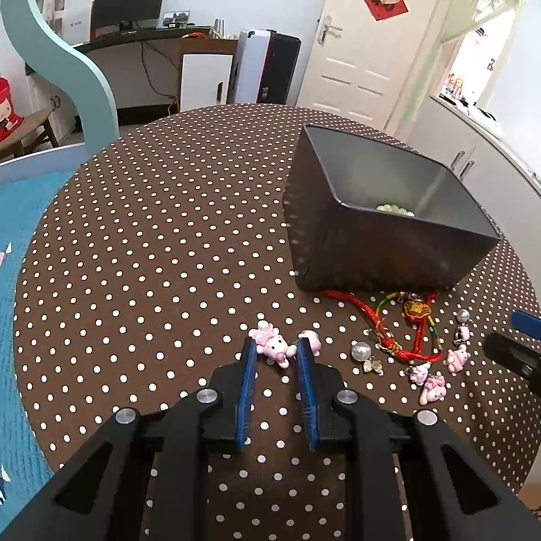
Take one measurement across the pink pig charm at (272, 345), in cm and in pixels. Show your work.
Real size ≈ 2.5 cm
Opposite edges: (254, 328), (288, 360)
Size in the image = sqrt((288 - 254)^2 + (360 - 328)^2) = 47 px
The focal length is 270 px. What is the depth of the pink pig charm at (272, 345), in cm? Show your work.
Distance = focal length * real size / size in the image = 270 * 2.5 / 47 = 14.4 cm
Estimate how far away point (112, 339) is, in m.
0.122
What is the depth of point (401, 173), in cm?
20.2
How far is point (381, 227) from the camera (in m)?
0.125
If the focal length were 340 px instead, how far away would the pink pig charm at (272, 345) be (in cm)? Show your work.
Distance = focal length * real size / size in the image = 340 * 2.5 / 47 = 18.1 cm
